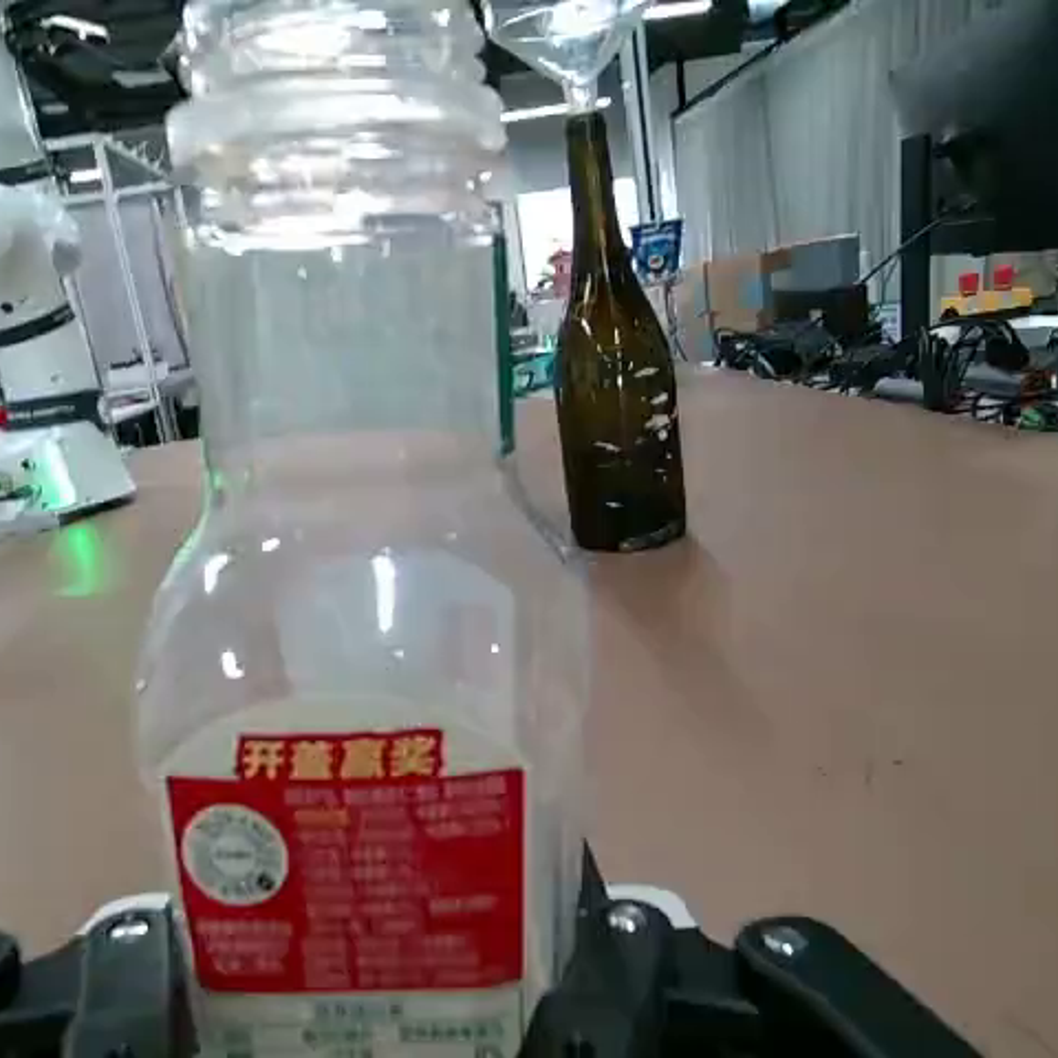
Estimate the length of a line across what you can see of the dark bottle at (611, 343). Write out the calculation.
Physical size ≈ 29.3 cm
Endpoints: (594, 113), (628, 550)
Size in the image = √((628 − 594)² + (550 − 113)²) = 438 px
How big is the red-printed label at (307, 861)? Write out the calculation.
Physical size ≈ 3.9 cm
Endpoints: (178, 865), (520, 857)
Size in the image = √((520 − 178)² + (865 − 857)²) = 342 px
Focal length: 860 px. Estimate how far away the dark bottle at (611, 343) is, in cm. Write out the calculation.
Distance = focal length × physical size ÷ size in the image = 860 × 29.3 ÷ 438 = 57.5 cm
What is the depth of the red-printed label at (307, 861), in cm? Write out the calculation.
Distance = focal length × physical size ÷ size in the image = 860 × 3.9 ÷ 342 = 9.8 cm
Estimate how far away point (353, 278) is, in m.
0.098
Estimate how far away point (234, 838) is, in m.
0.096
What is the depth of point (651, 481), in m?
0.599
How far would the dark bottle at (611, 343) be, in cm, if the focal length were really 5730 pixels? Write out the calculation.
Distance = focal length × physical size ÷ size in the image = 5730 × 29.3 ÷ 438 = 383.3 cm
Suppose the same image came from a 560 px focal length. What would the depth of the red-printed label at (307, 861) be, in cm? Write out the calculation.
Distance = focal length × physical size ÷ size in the image = 560 × 3.9 ÷ 342 = 6.4 cm
